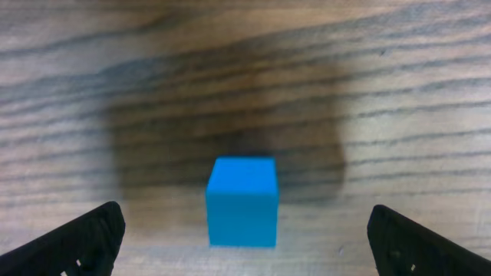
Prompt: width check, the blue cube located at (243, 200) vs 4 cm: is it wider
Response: no

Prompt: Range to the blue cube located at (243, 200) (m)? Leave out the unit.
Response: 0.089

